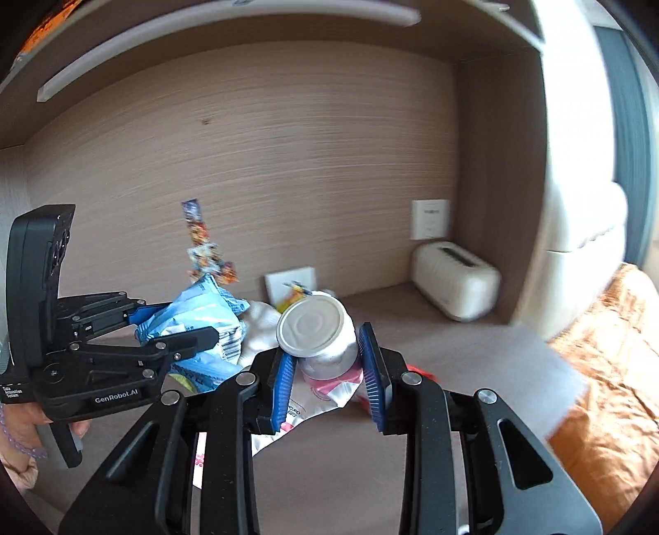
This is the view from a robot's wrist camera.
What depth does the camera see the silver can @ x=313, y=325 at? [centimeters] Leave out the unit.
10.0
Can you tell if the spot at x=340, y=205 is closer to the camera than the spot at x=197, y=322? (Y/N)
N
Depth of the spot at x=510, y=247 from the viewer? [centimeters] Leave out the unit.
36.9
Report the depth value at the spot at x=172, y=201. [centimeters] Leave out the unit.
34.6
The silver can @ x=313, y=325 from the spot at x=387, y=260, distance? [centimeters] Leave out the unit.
43.5
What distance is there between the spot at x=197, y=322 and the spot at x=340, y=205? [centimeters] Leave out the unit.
33.1
